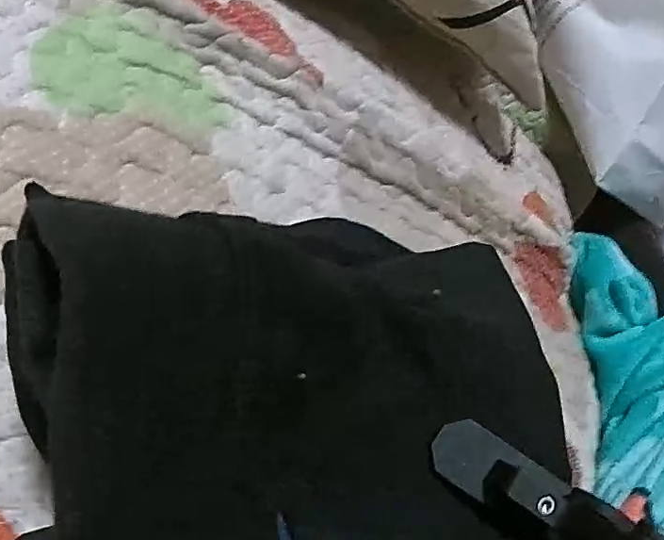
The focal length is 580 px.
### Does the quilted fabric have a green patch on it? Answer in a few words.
Yes, it does

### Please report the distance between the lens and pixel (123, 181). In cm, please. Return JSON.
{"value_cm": 20.8}

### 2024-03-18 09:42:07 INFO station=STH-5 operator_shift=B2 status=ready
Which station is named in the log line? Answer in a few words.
STH-5

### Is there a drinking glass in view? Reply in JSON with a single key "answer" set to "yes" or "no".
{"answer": "no"}

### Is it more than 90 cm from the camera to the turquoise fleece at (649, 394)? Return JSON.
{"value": false}

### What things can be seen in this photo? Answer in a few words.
Folded black cloth, patterned quilt, turquoise fabric, beige fabric, white item, black gripper part

